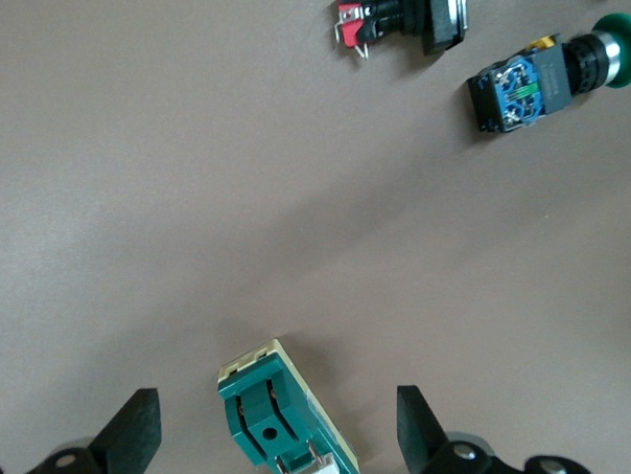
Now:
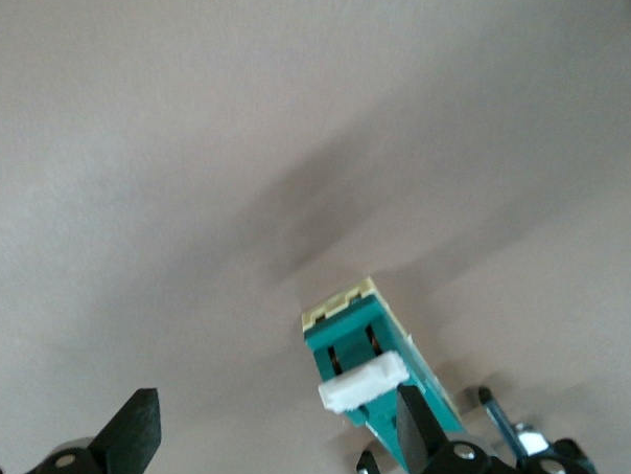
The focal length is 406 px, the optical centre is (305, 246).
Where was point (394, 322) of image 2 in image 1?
[294, 377]
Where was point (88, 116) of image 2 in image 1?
[53, 201]
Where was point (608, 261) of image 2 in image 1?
[467, 332]
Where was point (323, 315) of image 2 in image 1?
[235, 369]
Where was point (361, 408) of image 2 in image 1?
[260, 450]
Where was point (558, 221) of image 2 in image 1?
[425, 299]
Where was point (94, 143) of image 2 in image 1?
[56, 222]
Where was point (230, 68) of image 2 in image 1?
[169, 174]
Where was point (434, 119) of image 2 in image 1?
[324, 219]
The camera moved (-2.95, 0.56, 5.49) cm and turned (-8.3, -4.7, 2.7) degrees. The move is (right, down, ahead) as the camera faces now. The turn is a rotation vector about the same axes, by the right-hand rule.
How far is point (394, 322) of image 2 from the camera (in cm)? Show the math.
Match in image 1: (294, 377)
Lens distortion: small
With the camera's turn undone = (294, 377) rotated by (8.3, 4.7, -2.7) degrees = (332, 314)
Disparity in x = 332 - 394 = -62 px
Pixels from centre = 332 - 305 = 27 px
Depth = (focal length * move right - pixels from centre * move ahead) / disparity = (406 * (-2.95) - 27 * 5.49) / (-62) = (-1197.7 - 148.23) / (-62) = -1345.93 / (-62) = 21.7 cm
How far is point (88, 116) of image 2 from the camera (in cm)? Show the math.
Match in image 1: (53, 201)
Lens distortion: small
With the camera's turn undone = (53, 201) rotated by (8.3, 4.7, -2.7) degrees = (89, 155)
Disparity in y = 155 - 116 = 39 px
Pixels from centre = 155 - 246 = -91 px
Depth = (focal length * move down - pixels from centre * move ahead) / disparity = (406 * 0.56 - (-91) * 5.49) / 39 = (227.36 - (-499.59)) / 39 = 726.95 / 39 = 18.6 cm
